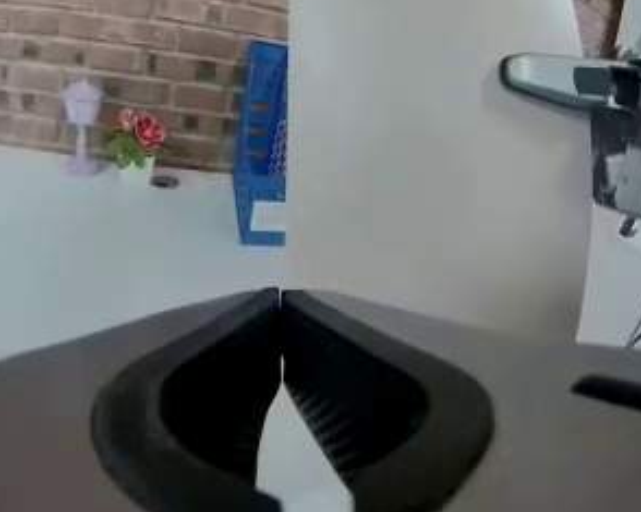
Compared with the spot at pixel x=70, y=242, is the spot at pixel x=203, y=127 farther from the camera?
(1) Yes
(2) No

(1)

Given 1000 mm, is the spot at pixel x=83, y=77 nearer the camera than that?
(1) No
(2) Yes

(2)

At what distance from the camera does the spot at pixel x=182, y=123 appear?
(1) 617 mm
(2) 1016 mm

(1)

